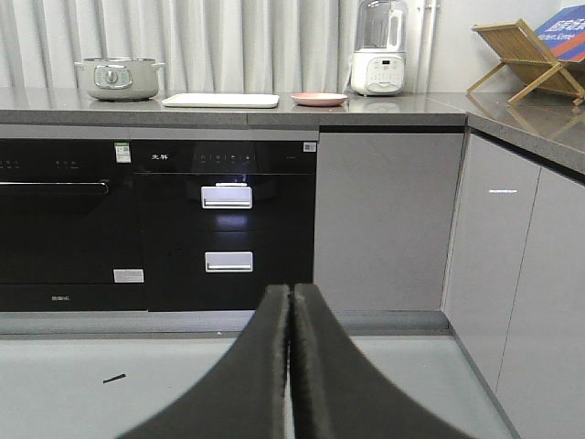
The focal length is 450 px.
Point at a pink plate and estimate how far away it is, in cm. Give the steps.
Location: (319, 99)
Edges: (292, 99), (346, 99)
Size in pixels = 346 - 292 = 54 px
True size ~ 18.4 cm
Depth = focal length * true size / size in pixels = 450 * 18.4 / 54 = 153.3 cm
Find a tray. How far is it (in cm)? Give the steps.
Location: (220, 99)
Edges: (163, 101), (278, 101)
Size in pixels = 278 - 163 = 115 px
True size ~ 38.5 cm
Depth = focal length * true size / size in pixels = 450 * 38.5 / 115 = 150.7 cm
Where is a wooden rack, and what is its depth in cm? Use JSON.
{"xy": [526, 58], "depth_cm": 168.2}
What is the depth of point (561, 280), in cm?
92.9
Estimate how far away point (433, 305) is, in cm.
166.6
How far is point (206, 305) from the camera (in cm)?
164.4
